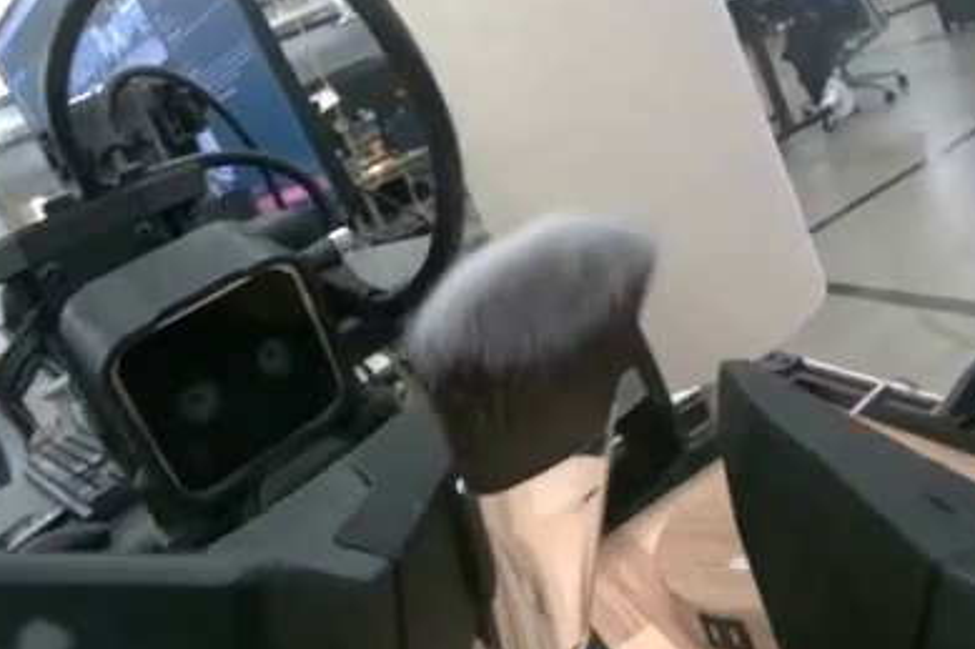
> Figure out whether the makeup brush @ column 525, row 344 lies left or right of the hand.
Left
